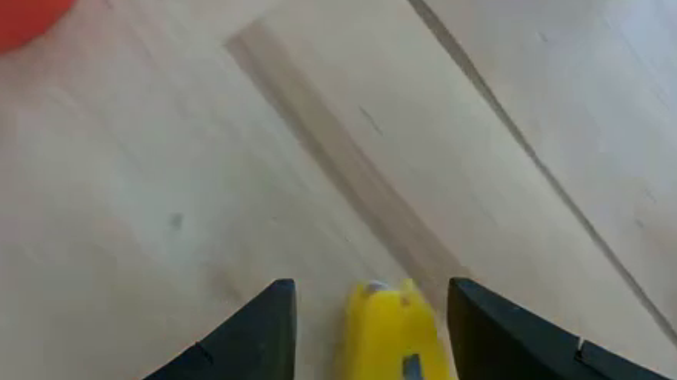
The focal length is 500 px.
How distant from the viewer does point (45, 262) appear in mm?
111

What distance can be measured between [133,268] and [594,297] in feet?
0.37

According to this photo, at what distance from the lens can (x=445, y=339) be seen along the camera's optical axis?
0.12 meters

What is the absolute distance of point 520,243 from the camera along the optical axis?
0.412ft

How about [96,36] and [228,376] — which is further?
[96,36]

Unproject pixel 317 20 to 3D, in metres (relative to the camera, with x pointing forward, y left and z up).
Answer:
(0.125, 0.005, 0.041)

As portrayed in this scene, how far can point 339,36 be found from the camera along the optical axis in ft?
0.41

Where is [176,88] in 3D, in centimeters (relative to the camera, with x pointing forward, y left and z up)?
(11.9, 3.8, 2.4)

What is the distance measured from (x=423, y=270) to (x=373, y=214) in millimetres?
18

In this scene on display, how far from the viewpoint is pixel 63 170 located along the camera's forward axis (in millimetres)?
114

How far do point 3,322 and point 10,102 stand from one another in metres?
0.05

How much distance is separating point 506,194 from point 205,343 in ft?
0.28

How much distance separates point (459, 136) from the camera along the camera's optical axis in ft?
0.41

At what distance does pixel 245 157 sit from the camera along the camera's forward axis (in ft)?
0.39

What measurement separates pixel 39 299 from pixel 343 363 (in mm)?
71

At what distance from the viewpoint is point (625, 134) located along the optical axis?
13.2 centimetres

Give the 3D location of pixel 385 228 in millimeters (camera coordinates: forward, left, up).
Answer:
(122, -11, -9)

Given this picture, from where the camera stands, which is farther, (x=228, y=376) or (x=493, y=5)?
(x=493, y=5)

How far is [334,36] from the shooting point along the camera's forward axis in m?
0.12

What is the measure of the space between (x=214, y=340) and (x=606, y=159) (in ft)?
0.36
